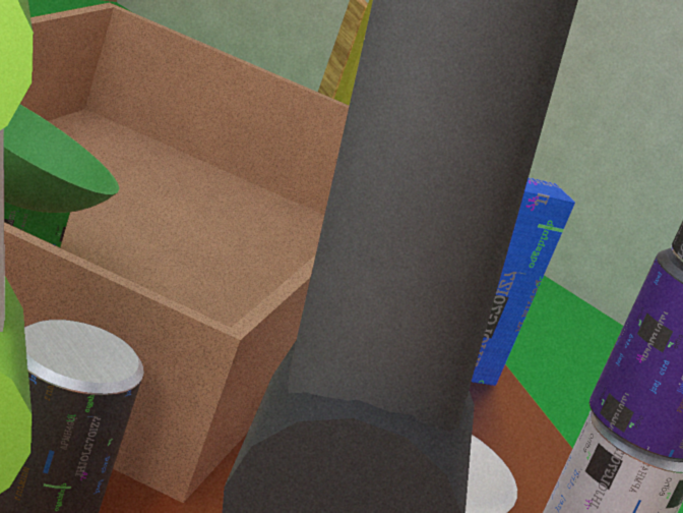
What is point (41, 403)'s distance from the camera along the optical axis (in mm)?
708

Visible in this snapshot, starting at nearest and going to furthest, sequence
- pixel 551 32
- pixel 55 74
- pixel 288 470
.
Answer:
1. pixel 551 32
2. pixel 288 470
3. pixel 55 74

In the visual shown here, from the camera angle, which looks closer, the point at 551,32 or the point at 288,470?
the point at 551,32

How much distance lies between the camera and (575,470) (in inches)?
31.79

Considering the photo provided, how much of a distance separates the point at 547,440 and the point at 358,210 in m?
0.581

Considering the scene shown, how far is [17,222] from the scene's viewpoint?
1.040 metres

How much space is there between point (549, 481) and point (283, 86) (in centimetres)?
54.0

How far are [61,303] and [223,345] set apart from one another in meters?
0.108

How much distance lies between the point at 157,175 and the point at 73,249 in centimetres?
23.8

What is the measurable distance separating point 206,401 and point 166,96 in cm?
66.1

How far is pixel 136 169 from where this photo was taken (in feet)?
4.352

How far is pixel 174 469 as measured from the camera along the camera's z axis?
2.719ft

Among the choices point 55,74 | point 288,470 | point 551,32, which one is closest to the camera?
point 551,32

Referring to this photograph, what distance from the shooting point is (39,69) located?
1.296 metres

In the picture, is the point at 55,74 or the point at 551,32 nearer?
the point at 551,32

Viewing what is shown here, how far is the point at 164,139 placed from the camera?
56.00 inches

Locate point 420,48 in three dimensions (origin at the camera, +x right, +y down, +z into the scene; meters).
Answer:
(0.032, -0.083, 0.528)

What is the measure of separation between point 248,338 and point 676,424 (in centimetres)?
26.1

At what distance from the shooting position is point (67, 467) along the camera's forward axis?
2.377ft

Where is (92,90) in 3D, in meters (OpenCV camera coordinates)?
(-0.268, -0.180, 1.431)

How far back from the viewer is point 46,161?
101.6 cm

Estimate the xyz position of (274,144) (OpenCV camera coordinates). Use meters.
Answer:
(-0.070, -0.118, 1.386)
